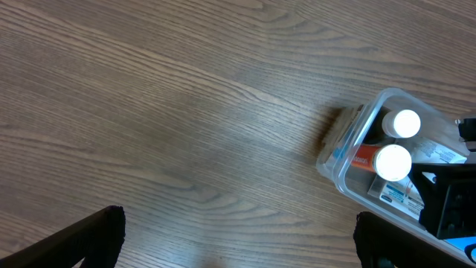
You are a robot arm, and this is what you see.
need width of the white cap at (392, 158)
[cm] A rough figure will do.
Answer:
About 3 cm.
